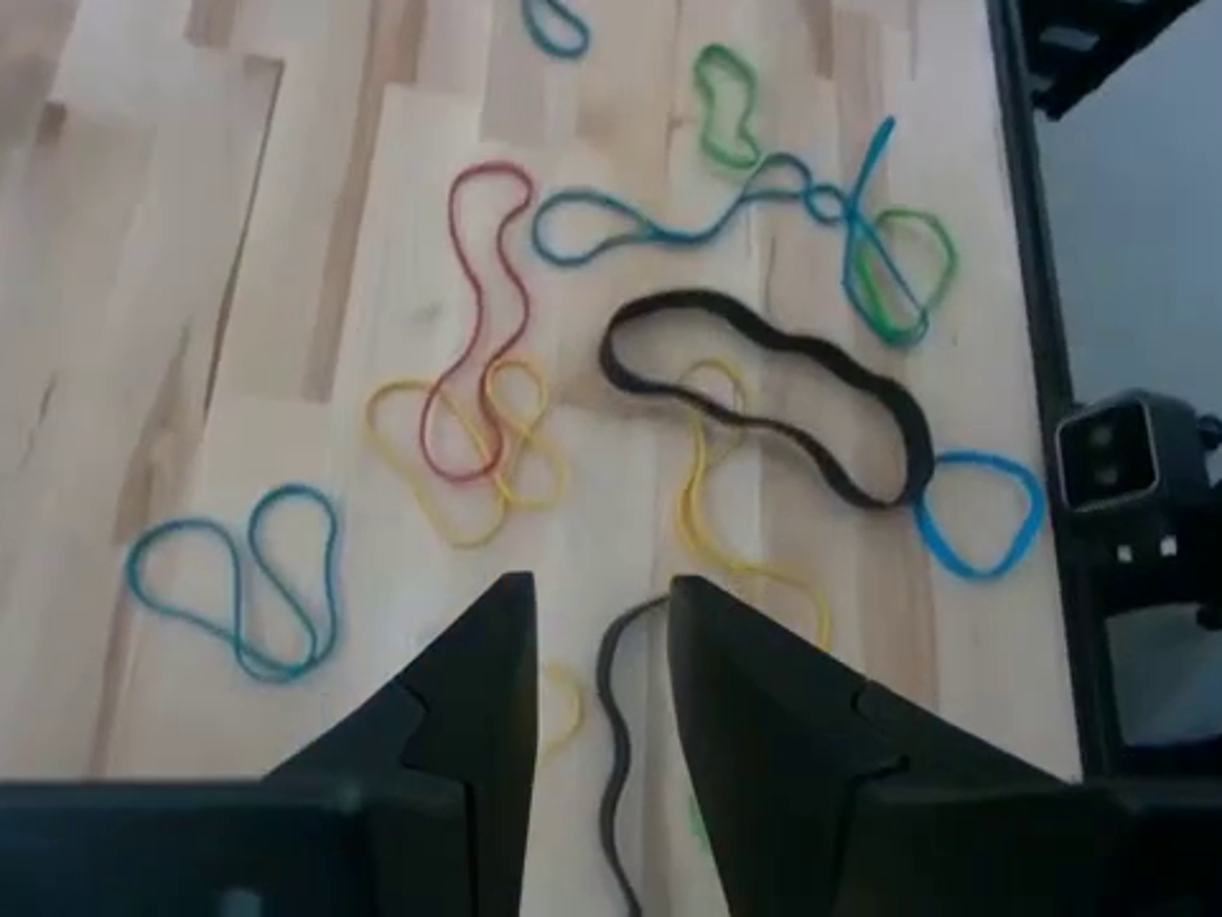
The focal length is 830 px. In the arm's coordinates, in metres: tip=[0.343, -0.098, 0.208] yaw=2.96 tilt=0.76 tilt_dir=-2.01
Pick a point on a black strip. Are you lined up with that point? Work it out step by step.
Black strip: pixel (681, 301)
Spot straight below the gripper: (431, 725)
Gap right in the picture ~ 0.097 m
Gap up in the picture ~ 0.174 m
Picture right, in the arm's axes = (cos(yaw), sin(yaw)) = (cos(2.96), sin(2.96)) = (-0.984, 0.181)
Picture up, in the arm's axes = (-sin(yaw), cos(yaw)) = (-0.181, -0.984)
Move = gap right * picture right + gap up * picture up = 0.097 * (-0.984, 0.181) + 0.174 * (-0.181, -0.984) = (-0.127, -0.154) m
Goal = tip + move = (0.343, -0.098) + (-0.127, -0.154) = (0.216, -0.252) m
Length of the move = sqrt((-0.127)**2 + (-0.154)**2) = 0.200 m
Lined up (within 0.02 m)? 0.200 >= 0.02, so no
